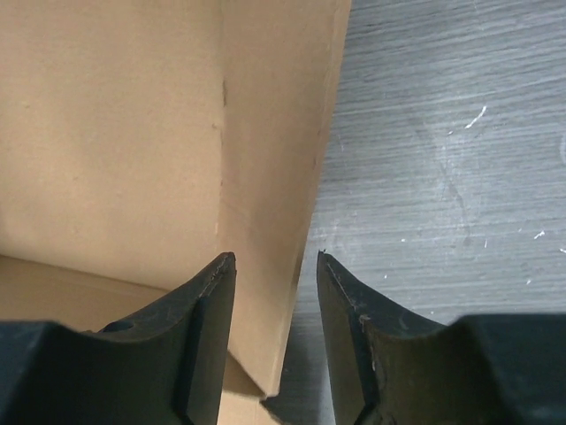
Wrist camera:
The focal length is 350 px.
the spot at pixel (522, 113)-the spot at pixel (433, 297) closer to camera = The spot at pixel (522, 113)
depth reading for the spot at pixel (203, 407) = 9 cm
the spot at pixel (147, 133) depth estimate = 19 cm
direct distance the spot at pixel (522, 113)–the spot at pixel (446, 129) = 3 cm
